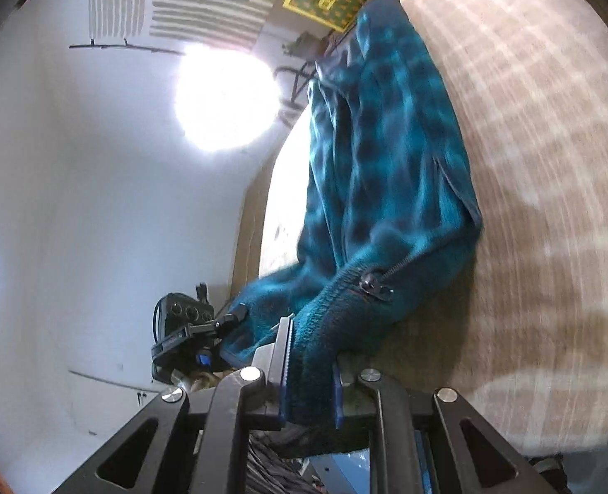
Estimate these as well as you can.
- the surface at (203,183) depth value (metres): 2.61
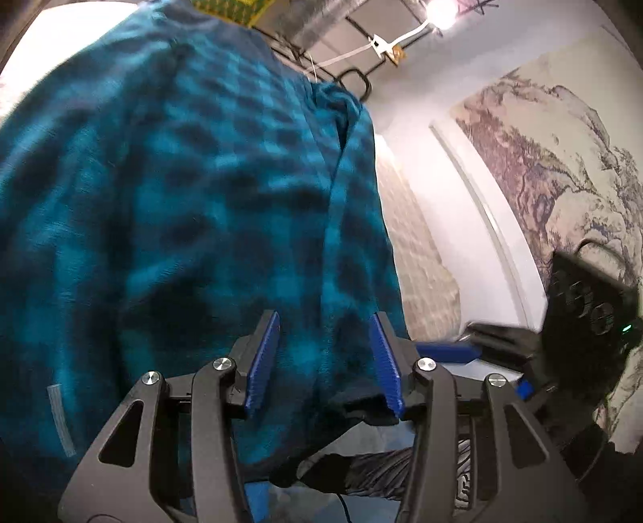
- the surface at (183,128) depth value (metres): 0.17
